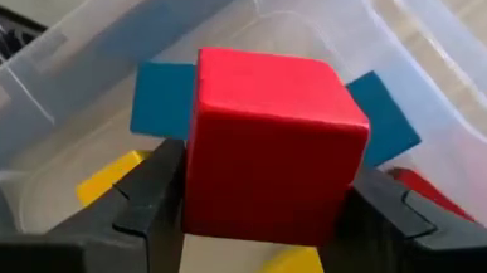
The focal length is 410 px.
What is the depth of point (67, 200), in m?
0.20
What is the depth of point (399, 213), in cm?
6.5
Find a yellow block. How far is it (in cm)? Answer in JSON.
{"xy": [96, 180], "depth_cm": 17.2}
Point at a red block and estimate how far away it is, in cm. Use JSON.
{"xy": [281, 122], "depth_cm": 7.0}
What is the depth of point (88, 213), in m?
0.07
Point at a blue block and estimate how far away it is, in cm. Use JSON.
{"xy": [165, 79], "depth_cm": 16.6}
